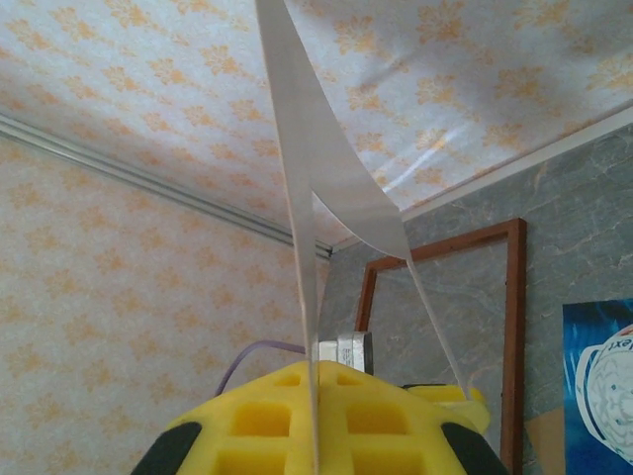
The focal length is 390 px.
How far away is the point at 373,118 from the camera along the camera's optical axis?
1.802 ft

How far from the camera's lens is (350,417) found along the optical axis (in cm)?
6.8

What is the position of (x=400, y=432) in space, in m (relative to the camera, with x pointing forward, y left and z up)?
(0.070, -0.014, -0.036)

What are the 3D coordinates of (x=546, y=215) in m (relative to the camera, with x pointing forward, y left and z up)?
(0.465, -0.274, 0.023)

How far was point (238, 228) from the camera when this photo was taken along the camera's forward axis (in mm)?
941

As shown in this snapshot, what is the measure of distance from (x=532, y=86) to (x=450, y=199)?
0.758 ft

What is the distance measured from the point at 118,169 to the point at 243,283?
0.369 meters

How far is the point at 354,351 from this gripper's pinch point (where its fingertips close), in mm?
240

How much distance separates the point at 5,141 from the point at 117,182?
0.209 metres

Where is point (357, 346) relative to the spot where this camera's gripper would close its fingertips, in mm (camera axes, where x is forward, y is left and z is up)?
(230, -31, -59)

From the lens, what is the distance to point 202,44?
491mm

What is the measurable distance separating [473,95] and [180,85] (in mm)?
411

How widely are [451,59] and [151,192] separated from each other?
2.237 ft

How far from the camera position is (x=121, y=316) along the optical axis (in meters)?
0.774

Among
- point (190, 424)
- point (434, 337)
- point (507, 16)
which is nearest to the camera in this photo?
point (190, 424)

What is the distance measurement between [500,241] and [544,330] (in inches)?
5.25

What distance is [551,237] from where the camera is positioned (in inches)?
17.67

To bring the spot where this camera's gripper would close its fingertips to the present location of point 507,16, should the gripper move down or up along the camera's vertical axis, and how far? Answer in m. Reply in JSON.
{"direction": "up", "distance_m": 0.248}

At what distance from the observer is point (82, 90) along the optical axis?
628 mm

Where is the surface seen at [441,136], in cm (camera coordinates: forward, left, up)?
(55.1, -17.3, 14.0)

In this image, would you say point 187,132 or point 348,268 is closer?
point 187,132

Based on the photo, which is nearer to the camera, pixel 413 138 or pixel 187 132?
pixel 413 138

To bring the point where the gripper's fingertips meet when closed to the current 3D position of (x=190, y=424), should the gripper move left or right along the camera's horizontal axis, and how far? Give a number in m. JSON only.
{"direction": "left", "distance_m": 0.022}

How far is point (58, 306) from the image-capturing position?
72.7 centimetres

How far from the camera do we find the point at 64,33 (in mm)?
522

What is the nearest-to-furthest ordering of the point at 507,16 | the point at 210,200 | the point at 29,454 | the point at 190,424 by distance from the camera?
the point at 190,424
the point at 507,16
the point at 29,454
the point at 210,200

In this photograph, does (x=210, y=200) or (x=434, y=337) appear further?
(x=210, y=200)
